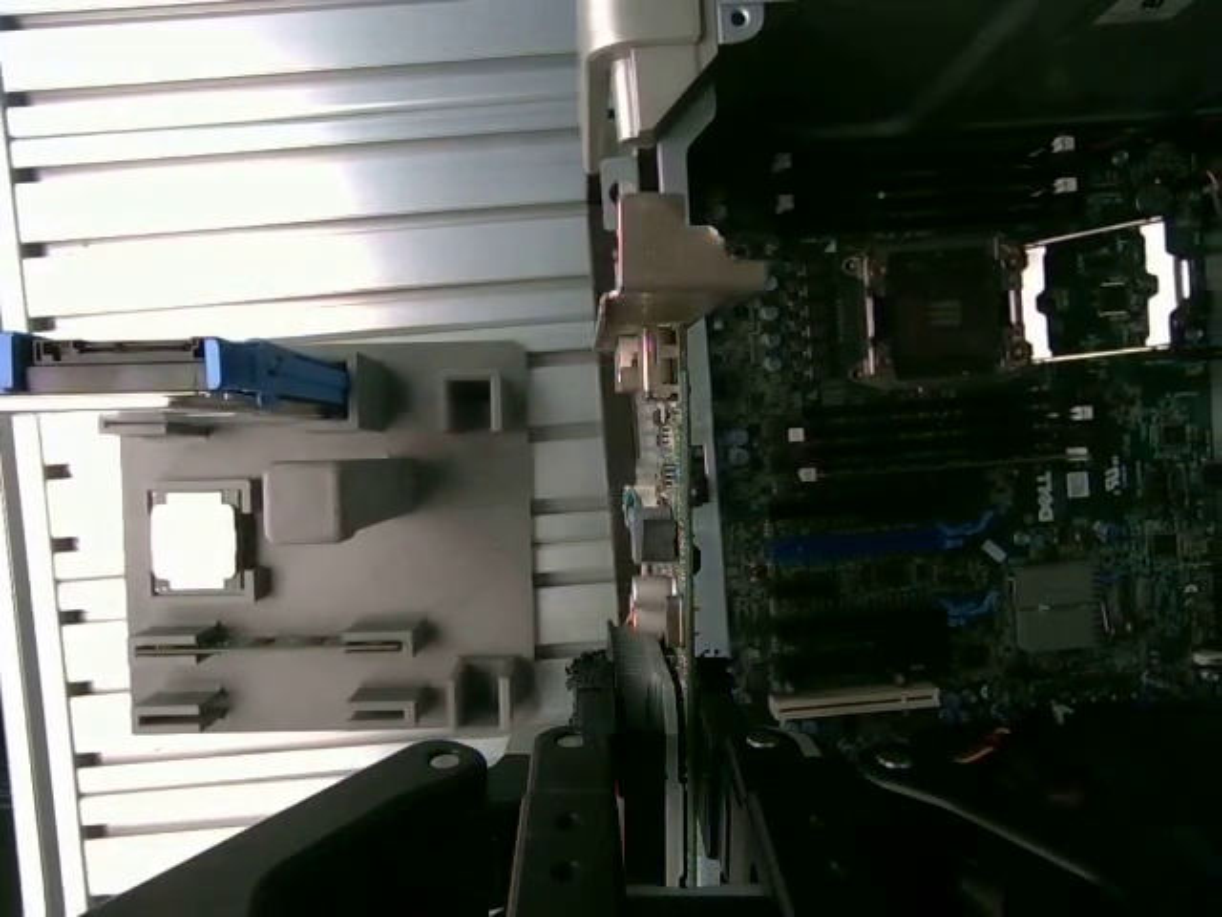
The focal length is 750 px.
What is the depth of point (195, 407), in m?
0.27
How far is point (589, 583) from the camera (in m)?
0.41
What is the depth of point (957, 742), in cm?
38.7
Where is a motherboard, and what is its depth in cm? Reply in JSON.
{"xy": [969, 476], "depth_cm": 39.3}
